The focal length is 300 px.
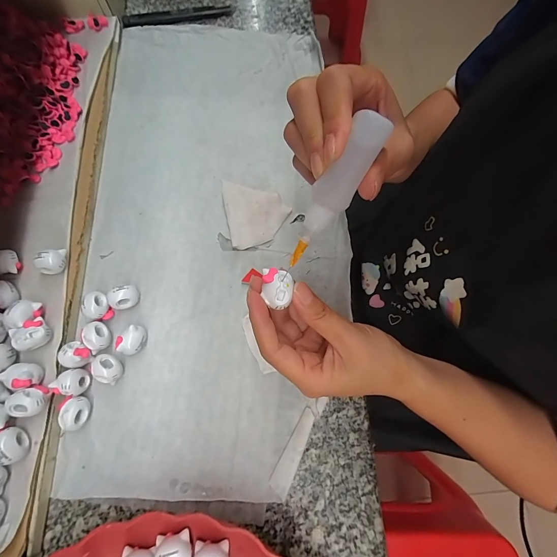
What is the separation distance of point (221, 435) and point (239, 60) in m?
0.415

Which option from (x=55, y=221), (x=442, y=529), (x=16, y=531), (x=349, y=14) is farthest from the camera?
(x=349, y=14)

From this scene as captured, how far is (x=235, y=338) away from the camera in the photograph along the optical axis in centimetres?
27.2

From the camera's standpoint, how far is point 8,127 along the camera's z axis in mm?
301

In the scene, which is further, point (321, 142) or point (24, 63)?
point (24, 63)

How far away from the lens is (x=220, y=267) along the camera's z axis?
0.960 feet

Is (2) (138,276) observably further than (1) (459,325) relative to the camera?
Yes

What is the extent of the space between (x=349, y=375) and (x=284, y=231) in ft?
0.541

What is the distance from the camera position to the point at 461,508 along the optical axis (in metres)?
0.530

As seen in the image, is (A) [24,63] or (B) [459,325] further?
(A) [24,63]

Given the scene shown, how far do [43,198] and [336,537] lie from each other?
15.84 inches

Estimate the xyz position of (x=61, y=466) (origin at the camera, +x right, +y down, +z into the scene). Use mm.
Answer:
(-174, 151, 240)

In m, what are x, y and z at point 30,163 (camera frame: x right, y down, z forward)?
(-0.250, -0.116, 0.302)

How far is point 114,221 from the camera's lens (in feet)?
1.002

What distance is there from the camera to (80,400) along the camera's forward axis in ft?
0.802

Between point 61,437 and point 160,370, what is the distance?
92 millimetres

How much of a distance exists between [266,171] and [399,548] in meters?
0.569

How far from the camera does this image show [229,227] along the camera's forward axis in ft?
0.976

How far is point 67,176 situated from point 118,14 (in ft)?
0.816

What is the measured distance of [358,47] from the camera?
1291mm

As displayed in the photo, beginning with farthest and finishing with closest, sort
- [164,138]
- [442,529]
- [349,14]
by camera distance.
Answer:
[349,14]
[442,529]
[164,138]

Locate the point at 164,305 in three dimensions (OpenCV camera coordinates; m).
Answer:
(-0.106, 0.025, 0.281)

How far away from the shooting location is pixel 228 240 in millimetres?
303
